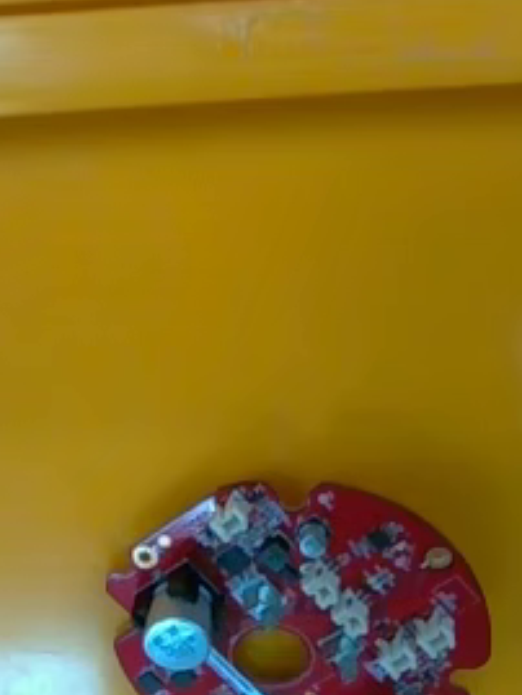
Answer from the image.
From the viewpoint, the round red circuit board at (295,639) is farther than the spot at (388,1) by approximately 10.6 cm.
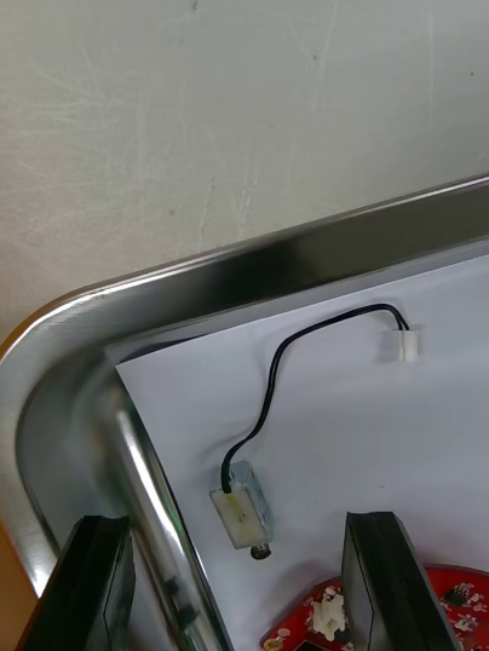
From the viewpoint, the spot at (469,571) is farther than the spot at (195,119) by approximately 2.0 cm.
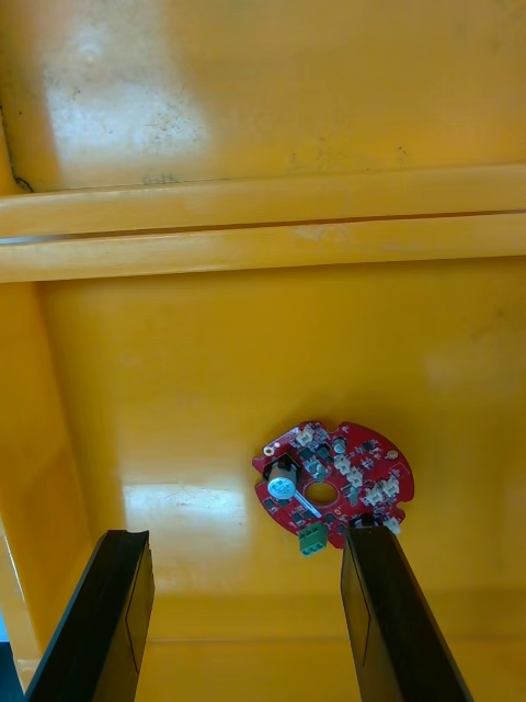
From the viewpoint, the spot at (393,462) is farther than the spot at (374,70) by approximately 4.4 cm.
